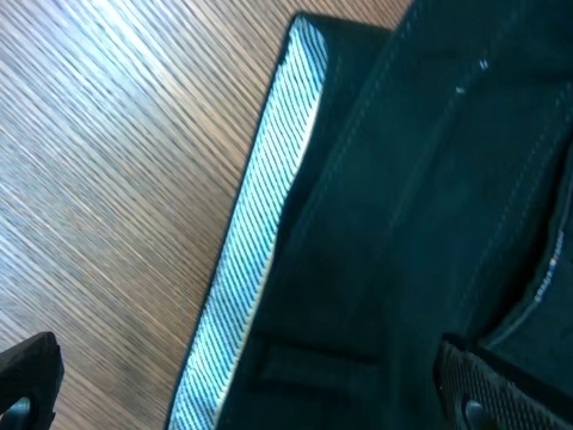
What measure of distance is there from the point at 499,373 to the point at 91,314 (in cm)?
13.0

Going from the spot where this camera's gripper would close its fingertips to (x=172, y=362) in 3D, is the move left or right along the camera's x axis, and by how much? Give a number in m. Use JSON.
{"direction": "left", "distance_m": 0.035}

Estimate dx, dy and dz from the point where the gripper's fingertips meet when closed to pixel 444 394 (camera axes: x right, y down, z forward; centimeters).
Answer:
(4.7, 0.9, 0.0)

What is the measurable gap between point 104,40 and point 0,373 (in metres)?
0.113

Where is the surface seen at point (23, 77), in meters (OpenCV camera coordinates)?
(-0.092, -0.048, 0.127)

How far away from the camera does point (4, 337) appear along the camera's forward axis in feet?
0.439

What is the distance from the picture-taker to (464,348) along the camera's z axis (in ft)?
0.285

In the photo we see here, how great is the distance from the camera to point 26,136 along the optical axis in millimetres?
129

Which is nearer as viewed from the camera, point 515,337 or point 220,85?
point 220,85

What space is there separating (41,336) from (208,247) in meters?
0.070

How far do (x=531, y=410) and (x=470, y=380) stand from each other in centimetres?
1.7

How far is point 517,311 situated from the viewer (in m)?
0.174

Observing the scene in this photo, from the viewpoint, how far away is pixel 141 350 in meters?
0.145

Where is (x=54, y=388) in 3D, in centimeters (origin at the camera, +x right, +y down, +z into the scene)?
(-5.6, 4.2, 8.8)

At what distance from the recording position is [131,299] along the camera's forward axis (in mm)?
142

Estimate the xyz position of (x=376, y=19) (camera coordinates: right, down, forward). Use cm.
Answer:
(3.4, -7.6, 15.3)

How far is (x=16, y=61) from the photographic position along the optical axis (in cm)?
12.6

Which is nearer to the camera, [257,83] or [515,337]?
[257,83]

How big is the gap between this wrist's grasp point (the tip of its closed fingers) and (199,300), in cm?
5.8

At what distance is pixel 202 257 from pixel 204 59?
74 mm

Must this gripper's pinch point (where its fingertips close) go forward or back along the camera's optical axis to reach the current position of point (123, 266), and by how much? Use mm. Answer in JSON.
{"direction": "forward", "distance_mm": 46}

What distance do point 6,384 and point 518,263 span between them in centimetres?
18.3

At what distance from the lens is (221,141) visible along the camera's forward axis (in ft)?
0.473

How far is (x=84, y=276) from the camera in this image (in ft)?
0.452
